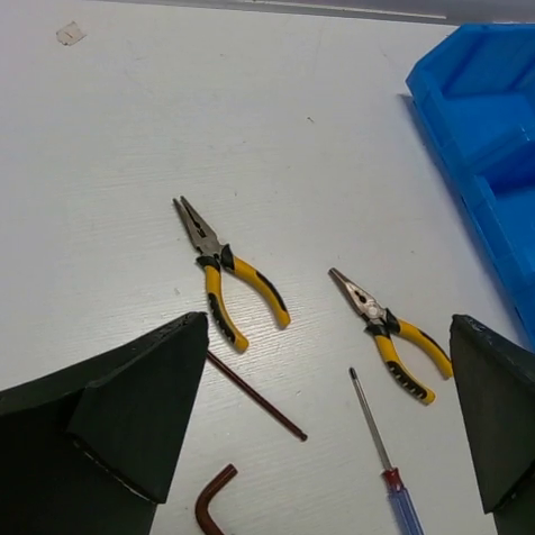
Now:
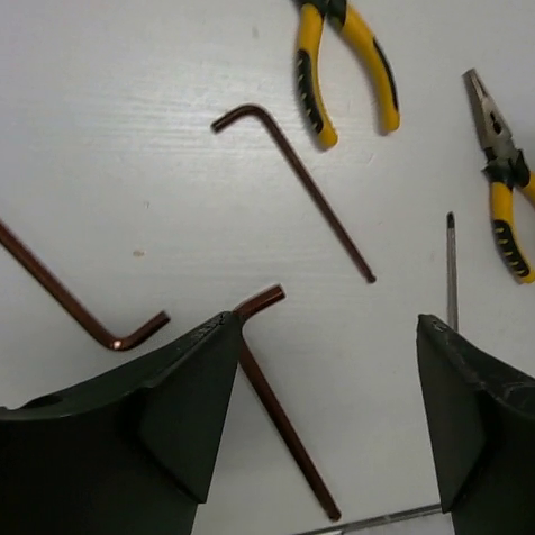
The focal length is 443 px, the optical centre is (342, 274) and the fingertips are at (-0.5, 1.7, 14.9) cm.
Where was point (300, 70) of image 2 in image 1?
[211, 306]
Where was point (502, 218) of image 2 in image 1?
[391, 359]
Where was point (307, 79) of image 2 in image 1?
[217, 310]
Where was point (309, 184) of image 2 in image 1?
[237, 380]
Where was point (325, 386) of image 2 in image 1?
out of view
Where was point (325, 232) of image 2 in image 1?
[257, 411]
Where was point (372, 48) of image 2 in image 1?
[257, 277]
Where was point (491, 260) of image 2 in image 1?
[396, 393]
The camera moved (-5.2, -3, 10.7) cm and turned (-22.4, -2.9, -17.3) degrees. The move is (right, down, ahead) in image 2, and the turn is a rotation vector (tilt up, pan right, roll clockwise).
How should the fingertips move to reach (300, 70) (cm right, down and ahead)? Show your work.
Same point in image 1: (211, 306)
Lens distortion: small
With the camera's turn undone = (211, 306) rotated by (22.4, 2.9, 17.3) degrees = (250, 91)
Parallax in x = 250 − 300 = -50 px
Pixels from centre = 250 − 342 = -92 px
Depth = (focal length × move right − pixels from centre × move ahead) ÷ parallax = (443 × (-5.2) − (-92) × 10.7) ÷ (-50) = (-2303.6 − (-984.4)) ÷ (-50) = -1319.2 ÷ (-50) = 26.4 cm
Right of the camera = (x − centre x) × depth ÷ focal length = (300 − 342) × 26.4 ÷ 443 = -2.5 cm
Down from the camera = (y − centre y) × depth ÷ focal length = (70 − 274) × 26.4 ÷ 443 = -12.2 cm
From the fingertips = (right, down, depth) − fingertips = (-2.5, -12.2, 26.4) − (-0.5, 1.7, 14.9) = (-2.0, -13.9, 11.5) cm
Would the fingertips close on that exact spot? no
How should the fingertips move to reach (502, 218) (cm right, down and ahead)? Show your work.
Same point in image 1: (391, 359)
Lens distortion: small
With the camera's turn undone = (391, 359) rotated by (22.4, 2.9, 17.3) degrees = (412, 201)
Parallax in x = 412 − 502 = -90 px
Pixels from centre = 412 − 342 = 70 px
Depth = (focal length × move right − pixels from centre × move ahead) ÷ parallax = (443 × (-5.2) − 70 × 10.7) ÷ (-90) = (-2303.6 − 749) ÷ (-90) = -3052.6 ÷ (-90) = 33.9 cm
Right of the camera ≈ 12.4 cm
Down from the camera ≈ -4.3 cm
From the fingertips = (right, down, depth) − fingertips = (12.4, -4.3, 33.9) − (-0.5, 1.7, 14.9) = (12.9, -6.0, 19.0) cm
Would the fingertips close on that exact spot? no
